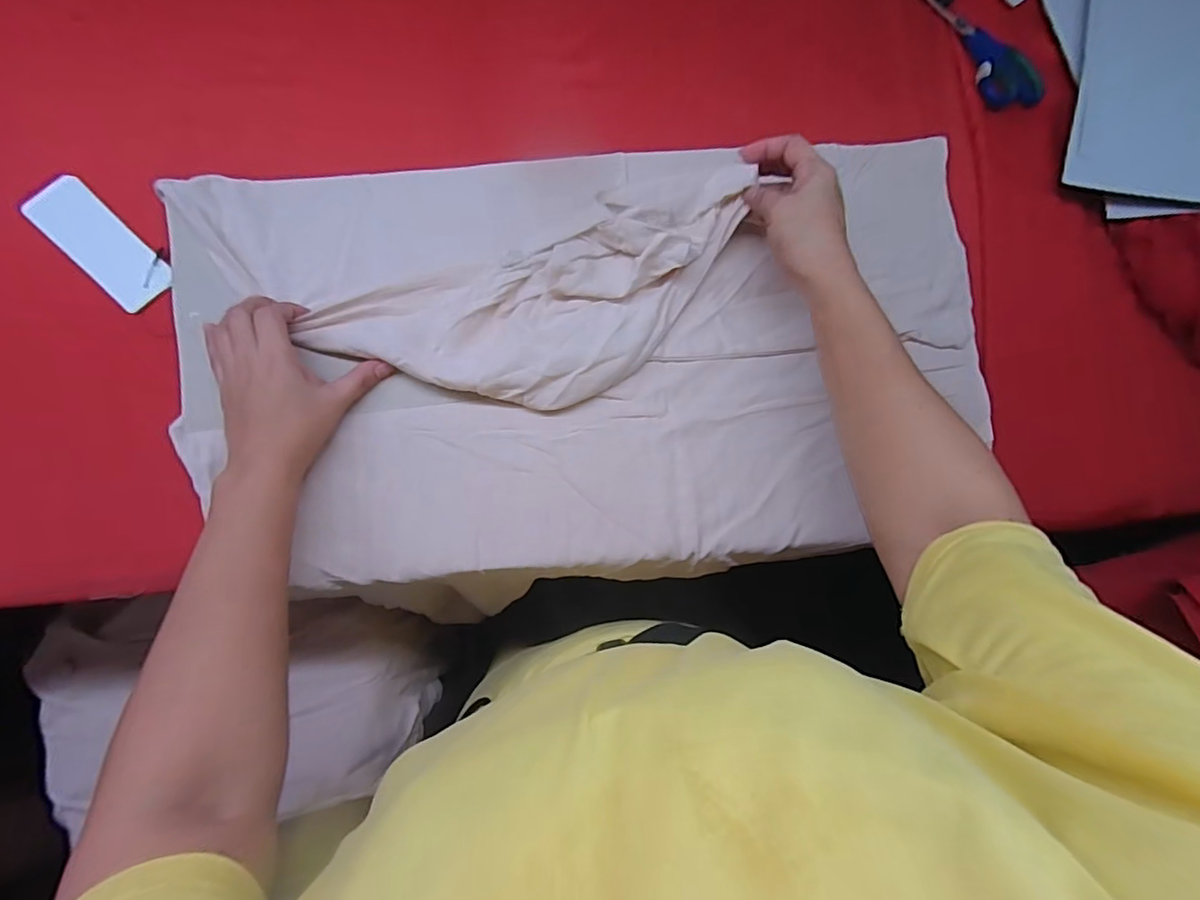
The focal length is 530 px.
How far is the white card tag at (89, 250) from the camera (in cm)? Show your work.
Opposite edges: (42, 189), (157, 297)
Real span ≈ 12.6 cm
Span in the image = √((157 − 42)² + (297 − 189)²) = 158 px
Distance from the camera = focal length × real span ÷ span in the image = 530 × 12.6 ÷ 158 = 42.3 cm
